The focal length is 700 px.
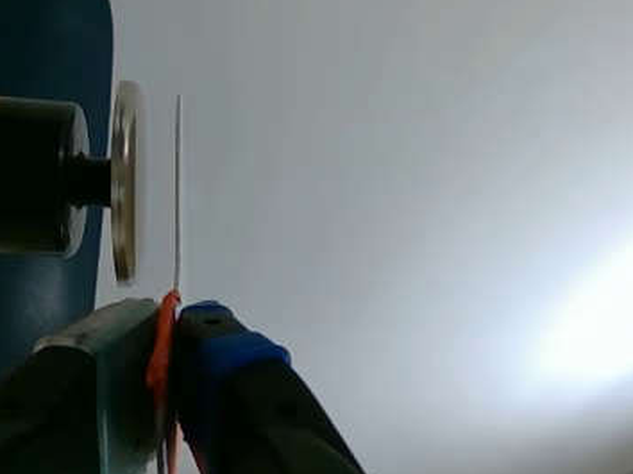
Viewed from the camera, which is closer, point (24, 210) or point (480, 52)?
point (24, 210)

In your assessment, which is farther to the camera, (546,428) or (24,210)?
(546,428)

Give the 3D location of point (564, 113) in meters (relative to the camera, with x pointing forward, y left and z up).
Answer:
(1.196, -0.394, 0.195)

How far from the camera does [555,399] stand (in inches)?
77.68

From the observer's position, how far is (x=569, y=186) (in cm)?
132.6

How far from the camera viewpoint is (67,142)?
0.487ft

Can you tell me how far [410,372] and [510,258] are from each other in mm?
500

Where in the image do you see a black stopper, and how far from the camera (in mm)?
(16, 174), 146 mm

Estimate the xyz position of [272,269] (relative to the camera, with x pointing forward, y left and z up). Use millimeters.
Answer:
(1483, 94, -69)

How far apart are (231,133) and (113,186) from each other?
1.059m

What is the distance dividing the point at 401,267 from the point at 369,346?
323 mm

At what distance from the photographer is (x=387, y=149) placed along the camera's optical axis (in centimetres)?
123.8

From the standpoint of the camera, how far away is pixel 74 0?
0.605 m

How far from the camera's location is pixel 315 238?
55.62 inches

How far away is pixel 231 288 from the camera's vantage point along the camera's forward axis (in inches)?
60.58

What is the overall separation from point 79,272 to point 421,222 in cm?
87.8

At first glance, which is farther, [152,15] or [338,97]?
[338,97]

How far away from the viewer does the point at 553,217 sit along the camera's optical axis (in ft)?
4.562
